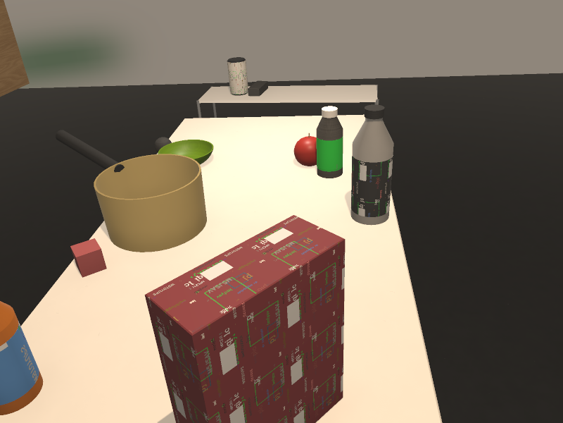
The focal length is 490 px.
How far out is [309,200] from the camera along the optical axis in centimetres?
88.2

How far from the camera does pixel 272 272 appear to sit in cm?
37.2

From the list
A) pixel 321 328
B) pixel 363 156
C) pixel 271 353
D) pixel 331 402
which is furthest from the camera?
pixel 363 156

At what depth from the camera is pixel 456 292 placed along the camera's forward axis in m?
2.03

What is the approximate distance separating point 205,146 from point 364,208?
444 mm

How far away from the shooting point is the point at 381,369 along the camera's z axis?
1.762 ft

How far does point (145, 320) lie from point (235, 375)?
0.30 m

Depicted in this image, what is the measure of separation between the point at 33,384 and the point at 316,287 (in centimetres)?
34.2

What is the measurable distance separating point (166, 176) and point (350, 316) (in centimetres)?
44.2

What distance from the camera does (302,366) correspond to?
1.409 ft

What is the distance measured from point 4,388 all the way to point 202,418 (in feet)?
0.84

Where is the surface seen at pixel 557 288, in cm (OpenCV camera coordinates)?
(114.1, 31.9, 201.3)

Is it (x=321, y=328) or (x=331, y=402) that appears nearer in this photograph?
(x=321, y=328)

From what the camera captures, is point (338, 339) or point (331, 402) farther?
point (331, 402)

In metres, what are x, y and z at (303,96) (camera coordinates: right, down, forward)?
(0.078, -0.403, 1.704)

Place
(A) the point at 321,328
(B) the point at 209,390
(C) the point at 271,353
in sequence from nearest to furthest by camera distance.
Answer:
(B) the point at 209,390, (C) the point at 271,353, (A) the point at 321,328

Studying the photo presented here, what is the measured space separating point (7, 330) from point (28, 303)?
1.85 m

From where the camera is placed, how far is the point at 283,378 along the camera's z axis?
41.4cm

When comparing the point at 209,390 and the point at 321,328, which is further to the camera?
the point at 321,328

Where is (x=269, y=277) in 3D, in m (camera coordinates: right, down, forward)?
(-0.009, 0.050, 0.367)

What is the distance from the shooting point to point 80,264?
0.70m

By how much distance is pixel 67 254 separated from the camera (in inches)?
95.82

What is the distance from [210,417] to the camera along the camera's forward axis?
1.183ft
